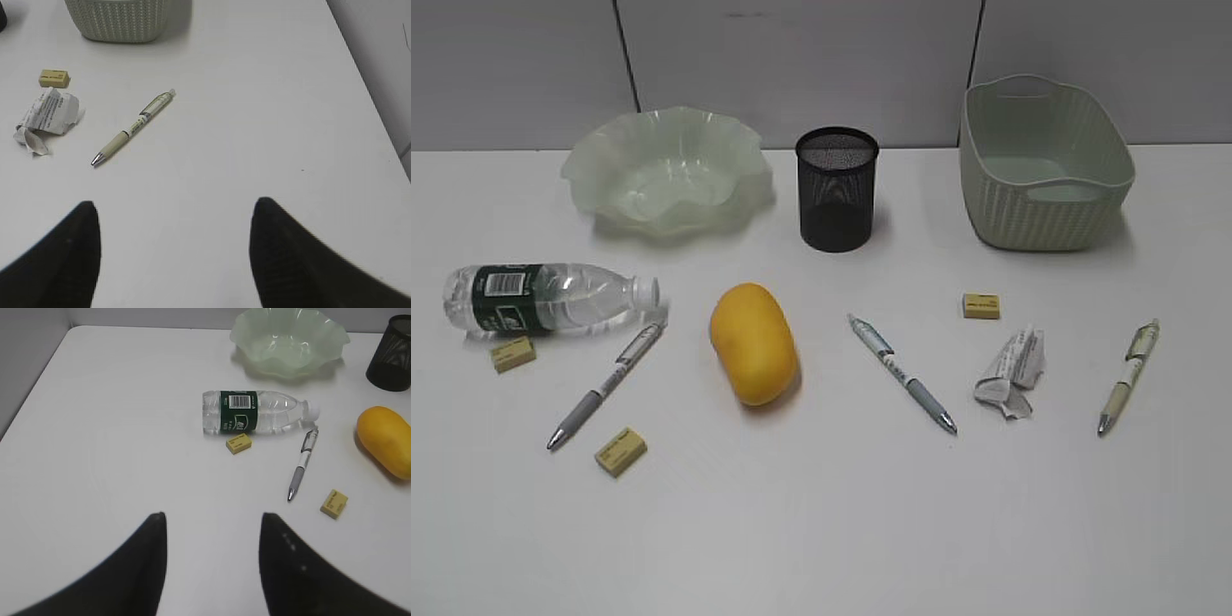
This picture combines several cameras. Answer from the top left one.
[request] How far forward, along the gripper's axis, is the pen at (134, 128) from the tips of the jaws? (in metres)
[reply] Close to 0.304m.
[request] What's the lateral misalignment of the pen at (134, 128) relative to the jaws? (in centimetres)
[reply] From here, 4.4cm to the left.
